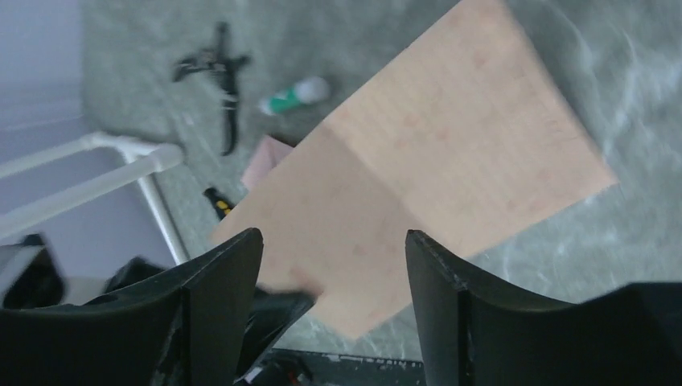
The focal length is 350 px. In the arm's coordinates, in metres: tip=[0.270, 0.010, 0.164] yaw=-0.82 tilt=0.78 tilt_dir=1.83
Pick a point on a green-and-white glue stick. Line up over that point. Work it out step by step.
Green-and-white glue stick: pixel (309, 92)
Where the gripper would land: (442, 161)
Offset right in the image: about -0.145 m
Offset up in the image: about 0.013 m
Image right, in the arm's axes = (cos(yaw), sin(yaw)) = (cos(-0.82), sin(-0.82)) = (0.682, -0.731)
Image up, in the arm's axes = (-sin(yaw), cos(yaw)) = (0.731, 0.682)
Move = offset right * image right + offset up * image up = -0.145 * (0.682, -0.731) + 0.013 * (0.731, 0.682) = (-0.089, 0.115) m
Goal = tip + move = (0.270, 0.010) + (-0.089, 0.115) = (0.181, 0.125) m
Length of the move = sqrt((-0.089)^2 + 0.115^2) = 0.145 m
Lined up before the move (within 0.02 m)? 0.145 >= 0.02, so no
